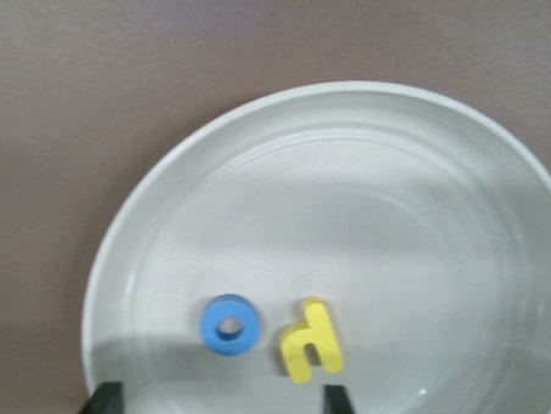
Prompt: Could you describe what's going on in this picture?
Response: A large, round, pale dish sits on a brownish surface, with a blue ring-shaped piece and a yellow piece shaped like a lowercase h lying in it. Two dark tips, probably the gripper's fingers, poke in at the bottom edge.

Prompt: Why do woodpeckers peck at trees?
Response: They peck to find insects, dig out nest holes and communicate with other woodpeckers.

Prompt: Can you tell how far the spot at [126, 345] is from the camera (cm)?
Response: ~18.4 cm

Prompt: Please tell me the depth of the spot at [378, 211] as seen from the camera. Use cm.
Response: ~19.5 cm

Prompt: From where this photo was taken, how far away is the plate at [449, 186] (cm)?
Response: ~19.2 cm

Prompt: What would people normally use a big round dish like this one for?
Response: Serving or holding food

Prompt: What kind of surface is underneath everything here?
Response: It's a plain, brownish surface.

